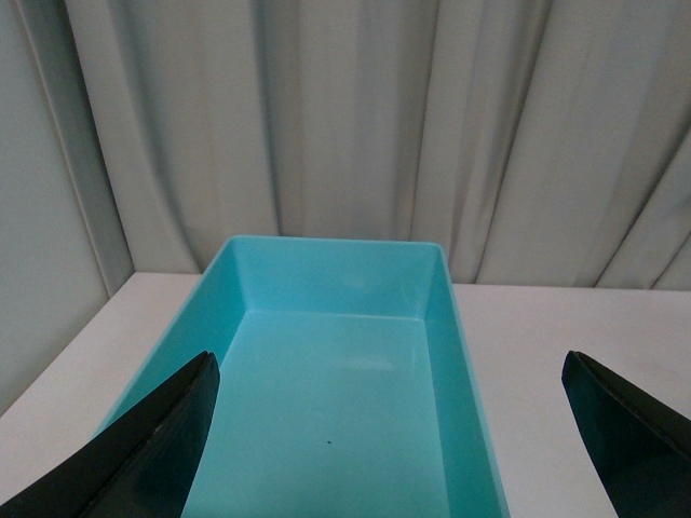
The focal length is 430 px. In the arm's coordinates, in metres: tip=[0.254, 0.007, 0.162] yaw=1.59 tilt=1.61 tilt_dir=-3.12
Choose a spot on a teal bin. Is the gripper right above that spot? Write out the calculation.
Teal bin: at (336, 243)
Where the gripper would land: below the picture
Gap right in the picture ≈ -0.014 m
Gap up in the picture ≈ 0.352 m
Picture right, in the arm's axes = (cos(yaw), sin(yaw)) = (cos(1.59), sin(1.59)) = (-0.019, 1.000)
Picture up, in the arm's axes = (-sin(yaw), cos(yaw)) = (-1.000, -0.019)
Move = gap right * picture right + gap up * picture up = -0.014 * (-0.019, 1.000) + 0.352 * (-1.000, -0.019) = (-0.352, -0.021) m
Goal = tip + move = (0.254, 0.007) + (-0.352, -0.021) = (-0.098, -0.014) m
Length of the move = sqrt((-0.352)^2 + (-0.021)^2) = 0.353 m
Lined up (within 0.02 m)? 0.353 >= 0.02, so no
